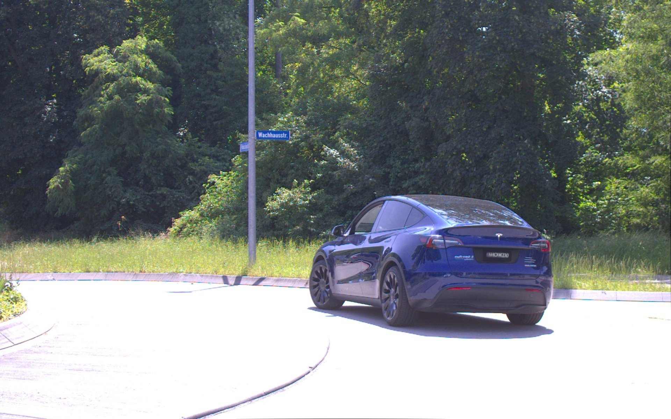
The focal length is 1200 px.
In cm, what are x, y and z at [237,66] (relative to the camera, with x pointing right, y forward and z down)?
(-422, 5258, -604)

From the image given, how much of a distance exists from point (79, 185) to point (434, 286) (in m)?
34.4

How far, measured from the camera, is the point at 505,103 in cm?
3447

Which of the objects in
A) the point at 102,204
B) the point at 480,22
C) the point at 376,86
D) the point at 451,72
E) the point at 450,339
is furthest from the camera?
the point at 102,204

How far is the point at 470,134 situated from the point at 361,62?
7.21 metres

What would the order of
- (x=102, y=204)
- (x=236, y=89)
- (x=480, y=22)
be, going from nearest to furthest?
(x=480, y=22), (x=102, y=204), (x=236, y=89)

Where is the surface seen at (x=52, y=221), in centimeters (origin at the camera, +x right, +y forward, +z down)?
(-1341, 5712, 77)

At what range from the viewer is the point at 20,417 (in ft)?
25.7

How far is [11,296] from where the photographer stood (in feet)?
44.7

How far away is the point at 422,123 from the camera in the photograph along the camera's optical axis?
1403 inches

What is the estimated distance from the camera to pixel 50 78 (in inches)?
2155

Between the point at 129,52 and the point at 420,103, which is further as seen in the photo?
the point at 129,52

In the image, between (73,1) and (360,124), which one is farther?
(73,1)

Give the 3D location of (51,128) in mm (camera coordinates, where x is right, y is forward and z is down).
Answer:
(-12750, 54110, -3437)

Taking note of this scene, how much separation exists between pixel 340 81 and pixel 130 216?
33.4ft

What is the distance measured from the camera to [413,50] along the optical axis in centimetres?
3525

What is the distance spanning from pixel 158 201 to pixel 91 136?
172 inches

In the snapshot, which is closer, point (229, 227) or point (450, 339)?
point (450, 339)

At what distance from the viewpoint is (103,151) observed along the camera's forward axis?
4802cm

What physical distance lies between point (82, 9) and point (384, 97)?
2189 cm

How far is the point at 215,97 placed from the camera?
181 feet

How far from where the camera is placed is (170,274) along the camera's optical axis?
25767 mm

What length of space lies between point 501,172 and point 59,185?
28044mm
